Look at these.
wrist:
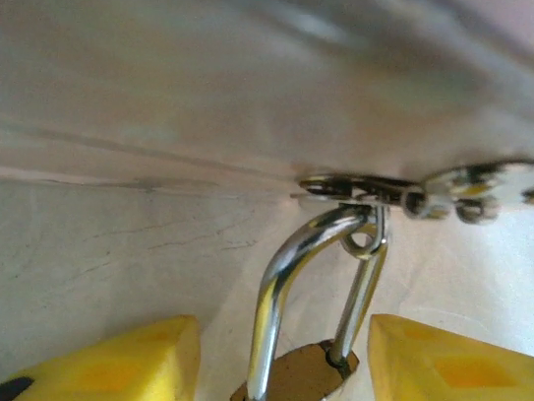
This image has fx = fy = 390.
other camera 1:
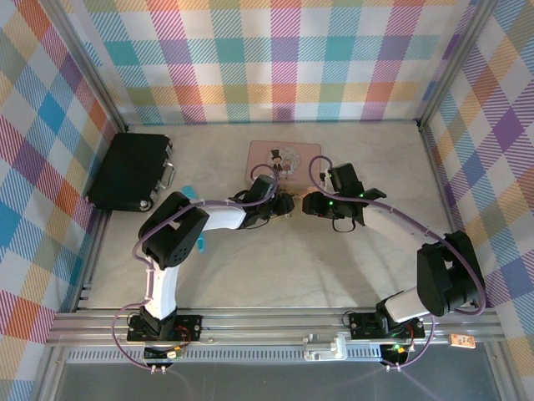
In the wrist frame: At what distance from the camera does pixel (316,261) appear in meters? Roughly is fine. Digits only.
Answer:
0.12
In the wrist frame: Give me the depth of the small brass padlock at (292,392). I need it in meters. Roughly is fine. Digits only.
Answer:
0.09
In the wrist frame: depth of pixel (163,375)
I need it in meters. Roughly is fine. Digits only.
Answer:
0.07
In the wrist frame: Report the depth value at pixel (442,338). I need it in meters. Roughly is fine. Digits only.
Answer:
0.08
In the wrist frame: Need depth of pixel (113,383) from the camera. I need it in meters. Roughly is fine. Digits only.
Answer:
0.07
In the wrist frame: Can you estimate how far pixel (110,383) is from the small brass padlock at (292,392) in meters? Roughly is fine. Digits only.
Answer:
0.04
